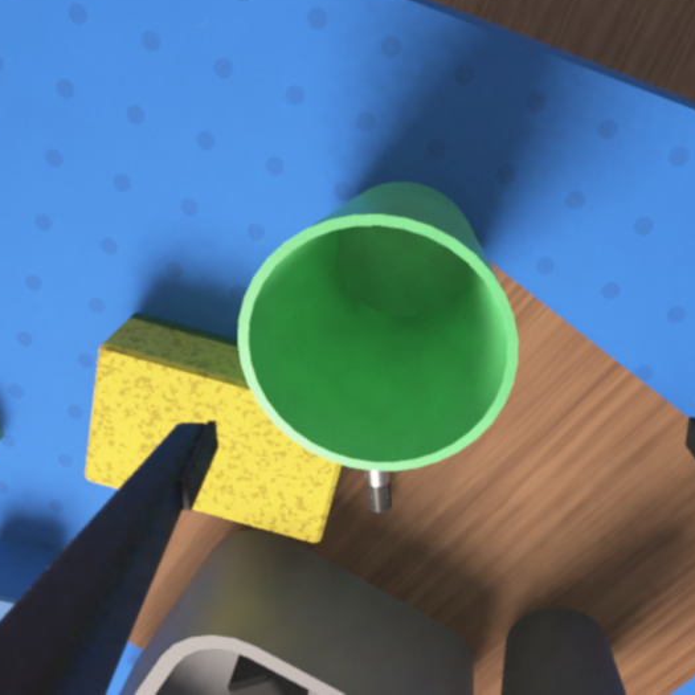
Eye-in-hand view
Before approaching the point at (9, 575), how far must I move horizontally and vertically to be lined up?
left 193 mm, down 172 mm
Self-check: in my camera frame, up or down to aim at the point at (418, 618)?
down
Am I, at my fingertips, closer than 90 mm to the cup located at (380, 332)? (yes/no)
no
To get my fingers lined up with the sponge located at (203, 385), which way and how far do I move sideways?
left 85 mm
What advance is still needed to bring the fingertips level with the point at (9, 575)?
182 mm
